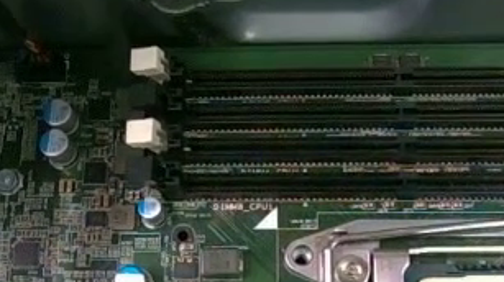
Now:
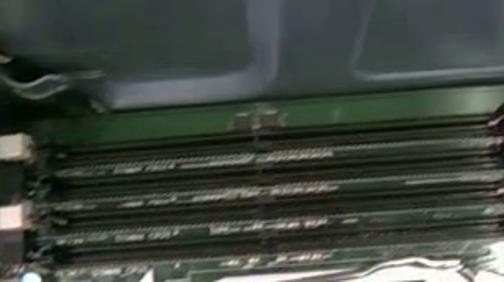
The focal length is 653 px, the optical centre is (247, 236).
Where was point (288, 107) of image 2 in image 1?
[430, 50]
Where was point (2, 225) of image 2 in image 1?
[130, 139]
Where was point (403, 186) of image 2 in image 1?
out of view
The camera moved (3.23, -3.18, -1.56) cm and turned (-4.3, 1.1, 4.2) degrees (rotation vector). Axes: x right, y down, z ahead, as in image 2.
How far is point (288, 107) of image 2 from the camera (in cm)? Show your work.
Match in image 1: (430, 50)
Lens distortion: small
Corrected for the turn = (430, 50) rotated by (4.3, -1.1, -4.2) degrees = (405, -16)
Disparity in y = -16 - 107 = -123 px
Pixels from centre = -16 - 236 = -252 px
Depth = (focal length × move down - pixels from centre × move ahead) / disparity = (653 × (-3.18) - (-252) × (-1.56)) / (-123) = (-2076.54 - 393.12) / (-123) = -2469.66 / (-123) = 20.1 cm
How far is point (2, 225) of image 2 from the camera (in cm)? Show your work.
Match in image 1: (130, 139)
Lens distortion: small
Corrected for the turn = (130, 139) rotated by (4.3, -1.1, -4.2) degrees = (107, 97)
Disparity in y = 97 - 225 = -128 px
Pixels from centre = 97 - 236 = -139 px
Depth = (focal length × move down - pixels from centre × move ahead) / disparity = (653 × (-3.18) - (-139) × (-1.56)) / (-128) = (-2076.54 - 216.84) / (-128) = -2293.38 / (-128) = 17.9 cm
